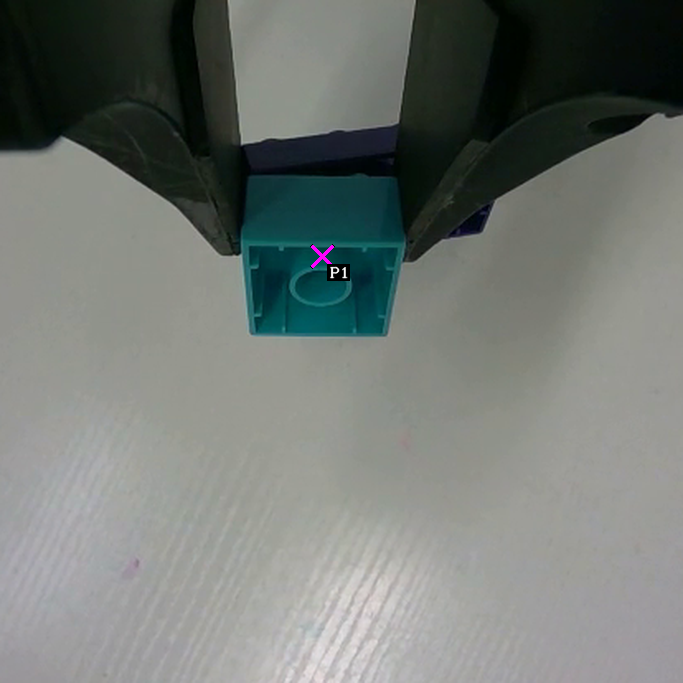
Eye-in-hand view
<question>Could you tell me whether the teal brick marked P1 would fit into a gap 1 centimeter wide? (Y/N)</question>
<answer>N</answer>
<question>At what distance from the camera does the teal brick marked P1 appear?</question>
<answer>13.1 centimeters</answer>
